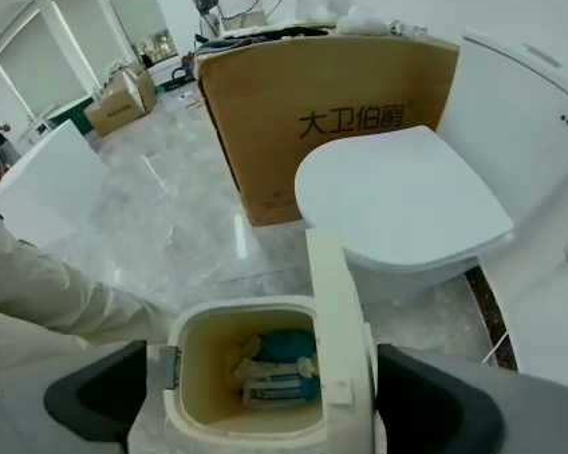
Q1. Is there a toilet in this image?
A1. yes

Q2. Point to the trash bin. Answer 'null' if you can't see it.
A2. x=240, y=429

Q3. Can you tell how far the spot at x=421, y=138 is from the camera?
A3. I'd estimate 0.475 metres.

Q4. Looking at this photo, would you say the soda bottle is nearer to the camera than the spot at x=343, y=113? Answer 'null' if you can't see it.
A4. null

